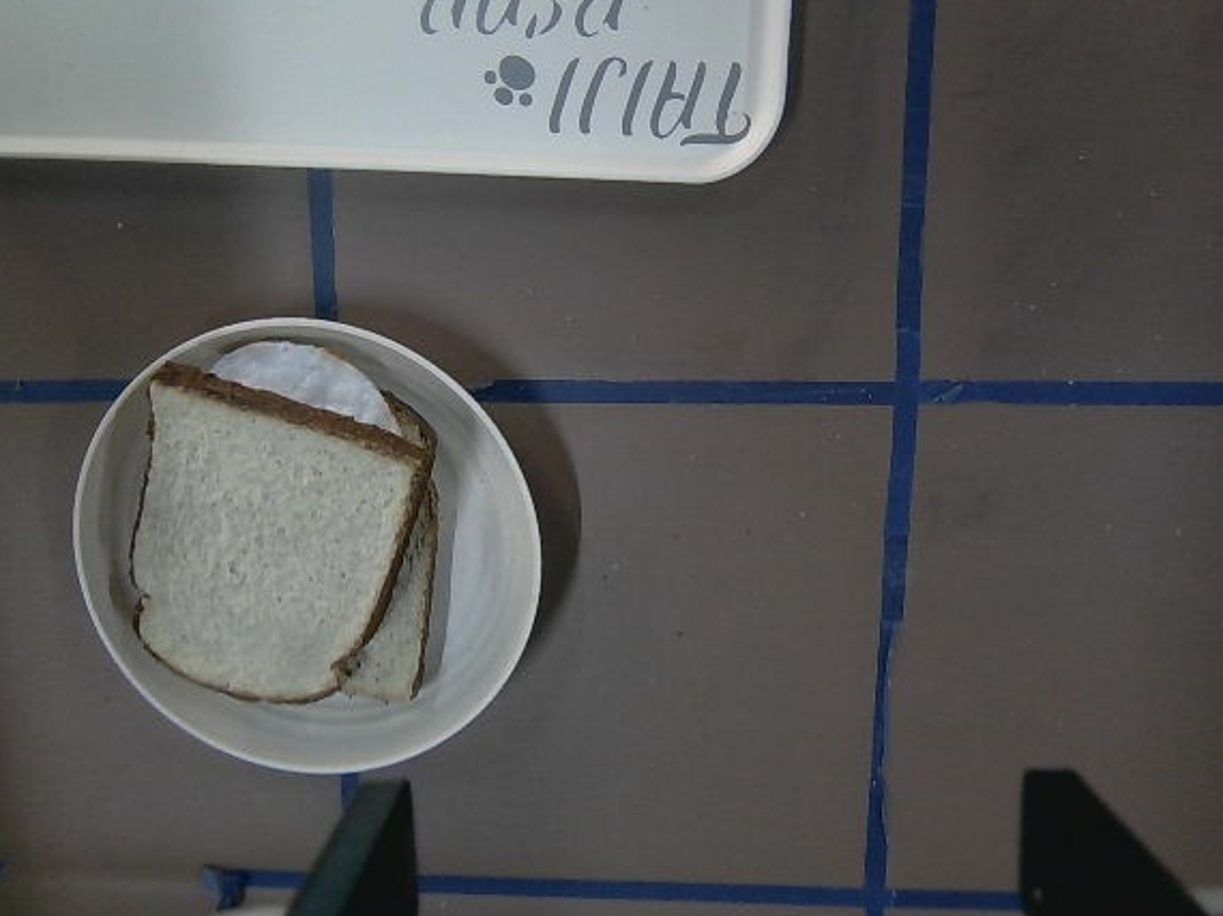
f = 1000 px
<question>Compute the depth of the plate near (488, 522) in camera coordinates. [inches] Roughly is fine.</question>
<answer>Close to 17 in.</answer>
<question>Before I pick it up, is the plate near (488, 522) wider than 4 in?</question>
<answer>Yes.</answer>
